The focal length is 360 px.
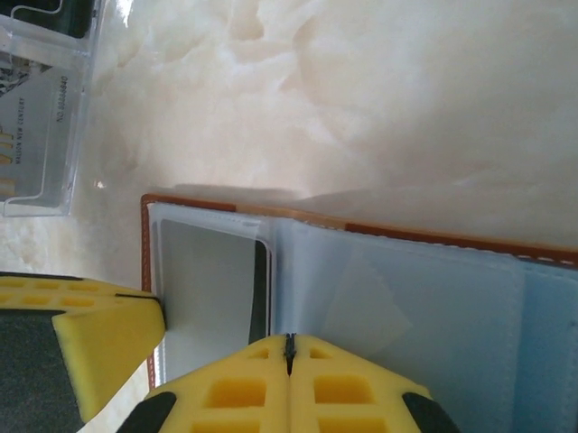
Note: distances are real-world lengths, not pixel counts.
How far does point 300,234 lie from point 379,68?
0.05 meters

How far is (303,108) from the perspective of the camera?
0.319ft

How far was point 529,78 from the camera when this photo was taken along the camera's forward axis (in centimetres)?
6.5

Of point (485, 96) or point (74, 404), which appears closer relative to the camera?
point (485, 96)

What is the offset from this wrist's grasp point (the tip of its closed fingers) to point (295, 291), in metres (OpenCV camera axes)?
(0.001, -0.014, 0.011)

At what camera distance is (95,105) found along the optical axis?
0.17 m

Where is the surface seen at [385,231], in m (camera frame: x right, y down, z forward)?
(0.023, 0.003, 0.087)

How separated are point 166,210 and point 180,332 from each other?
1.97 inches

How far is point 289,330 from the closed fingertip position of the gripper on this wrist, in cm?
1.4

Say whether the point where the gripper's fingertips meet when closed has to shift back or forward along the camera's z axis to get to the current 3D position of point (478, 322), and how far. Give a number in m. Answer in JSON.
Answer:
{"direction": "back", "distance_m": 0.021}

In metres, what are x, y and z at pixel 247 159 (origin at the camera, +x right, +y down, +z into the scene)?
(-0.013, -0.020, 0.114)

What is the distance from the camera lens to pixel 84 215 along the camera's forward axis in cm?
20.1

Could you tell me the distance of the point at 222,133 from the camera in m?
0.12

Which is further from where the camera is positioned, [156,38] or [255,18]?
[156,38]

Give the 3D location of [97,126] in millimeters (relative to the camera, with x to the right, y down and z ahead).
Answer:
(-96, -47, 177)

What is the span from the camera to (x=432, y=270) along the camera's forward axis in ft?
0.26

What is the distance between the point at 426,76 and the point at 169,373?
15.1 centimetres

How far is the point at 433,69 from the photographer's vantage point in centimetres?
7.5

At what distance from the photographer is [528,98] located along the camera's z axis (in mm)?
65

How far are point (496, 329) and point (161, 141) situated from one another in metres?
0.13

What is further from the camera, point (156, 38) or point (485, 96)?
point (156, 38)

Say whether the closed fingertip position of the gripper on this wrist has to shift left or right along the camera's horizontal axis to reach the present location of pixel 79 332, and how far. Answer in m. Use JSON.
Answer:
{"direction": "left", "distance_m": 0.063}

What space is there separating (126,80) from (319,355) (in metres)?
0.14

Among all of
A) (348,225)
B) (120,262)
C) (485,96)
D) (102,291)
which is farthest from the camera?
(120,262)

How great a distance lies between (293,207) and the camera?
0.342ft

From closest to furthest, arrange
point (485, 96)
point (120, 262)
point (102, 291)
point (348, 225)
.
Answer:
point (485, 96), point (348, 225), point (102, 291), point (120, 262)

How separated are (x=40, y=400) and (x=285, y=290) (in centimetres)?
7.8
